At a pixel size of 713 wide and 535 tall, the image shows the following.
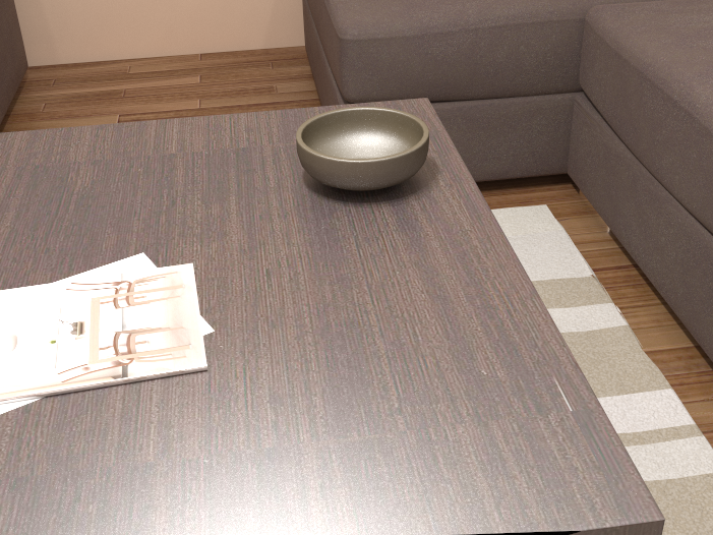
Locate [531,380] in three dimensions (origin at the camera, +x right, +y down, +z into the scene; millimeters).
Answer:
(205, 133, 1062)

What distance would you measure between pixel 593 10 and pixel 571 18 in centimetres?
6

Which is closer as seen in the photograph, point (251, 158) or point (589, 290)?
point (251, 158)

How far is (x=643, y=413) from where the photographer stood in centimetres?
183

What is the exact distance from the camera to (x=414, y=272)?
127cm

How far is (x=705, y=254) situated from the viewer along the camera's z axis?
6.06ft

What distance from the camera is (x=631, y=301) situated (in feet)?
7.09

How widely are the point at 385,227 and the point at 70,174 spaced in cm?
58

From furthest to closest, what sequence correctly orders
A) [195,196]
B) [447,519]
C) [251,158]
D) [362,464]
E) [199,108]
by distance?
[199,108]
[251,158]
[195,196]
[362,464]
[447,519]

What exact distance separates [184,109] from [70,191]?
1811mm

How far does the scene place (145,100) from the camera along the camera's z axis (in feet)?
11.0

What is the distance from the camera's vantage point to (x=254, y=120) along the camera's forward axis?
1737 mm

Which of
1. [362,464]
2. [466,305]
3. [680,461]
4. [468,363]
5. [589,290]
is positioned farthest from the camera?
[589,290]

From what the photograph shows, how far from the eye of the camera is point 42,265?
1.31m

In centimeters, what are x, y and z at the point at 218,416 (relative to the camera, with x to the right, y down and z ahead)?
(-16, 17, 103)

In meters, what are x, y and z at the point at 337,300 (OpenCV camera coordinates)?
(-0.03, 0.04, 1.21)

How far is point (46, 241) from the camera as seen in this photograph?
4.49 feet

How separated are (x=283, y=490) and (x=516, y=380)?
310 mm

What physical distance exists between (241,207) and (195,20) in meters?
2.48

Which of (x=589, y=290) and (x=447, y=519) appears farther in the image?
(x=589, y=290)

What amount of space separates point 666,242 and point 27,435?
1.48 m

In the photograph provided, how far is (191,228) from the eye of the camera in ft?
4.56

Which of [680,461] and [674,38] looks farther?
[674,38]
